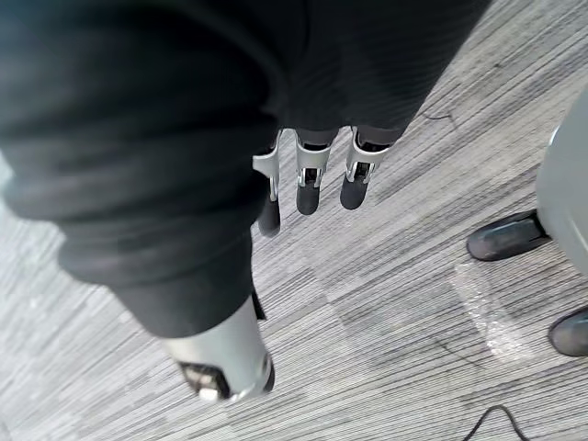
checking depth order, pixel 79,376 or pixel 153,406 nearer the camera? Pixel 153,406
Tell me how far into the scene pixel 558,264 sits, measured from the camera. 45.7cm
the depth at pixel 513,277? 49.0cm
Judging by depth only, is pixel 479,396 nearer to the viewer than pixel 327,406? Yes
